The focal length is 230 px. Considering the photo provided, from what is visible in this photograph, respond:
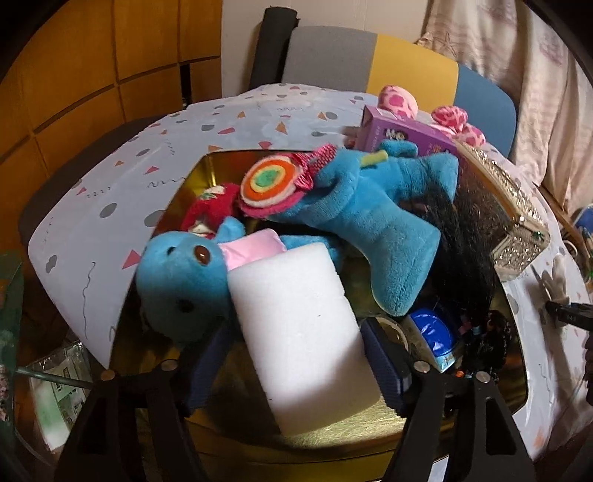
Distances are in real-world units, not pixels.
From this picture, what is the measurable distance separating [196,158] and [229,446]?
373 mm

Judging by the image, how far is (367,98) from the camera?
1.928 feet

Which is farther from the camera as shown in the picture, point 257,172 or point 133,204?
point 133,204

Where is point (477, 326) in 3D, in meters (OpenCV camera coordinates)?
(0.129, 0.047, 0.117)

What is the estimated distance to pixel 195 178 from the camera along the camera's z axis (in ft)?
0.69

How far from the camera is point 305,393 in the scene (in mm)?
96

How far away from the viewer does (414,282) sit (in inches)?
4.26

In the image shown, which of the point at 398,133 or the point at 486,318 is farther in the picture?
the point at 398,133

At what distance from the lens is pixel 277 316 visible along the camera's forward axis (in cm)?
10.5

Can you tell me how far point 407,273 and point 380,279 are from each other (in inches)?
0.62

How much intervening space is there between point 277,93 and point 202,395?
777 mm

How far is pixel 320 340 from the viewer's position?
0.10 meters

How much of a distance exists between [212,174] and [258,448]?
268mm

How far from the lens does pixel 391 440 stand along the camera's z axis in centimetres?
11.1

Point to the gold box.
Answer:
[519,208]

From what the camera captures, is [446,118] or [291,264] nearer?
[291,264]

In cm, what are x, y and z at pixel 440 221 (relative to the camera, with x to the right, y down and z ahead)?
(9.8, -2.5, 13.0)

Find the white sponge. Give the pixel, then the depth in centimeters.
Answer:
(297, 330), 10.3 centimeters

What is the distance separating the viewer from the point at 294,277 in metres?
0.11
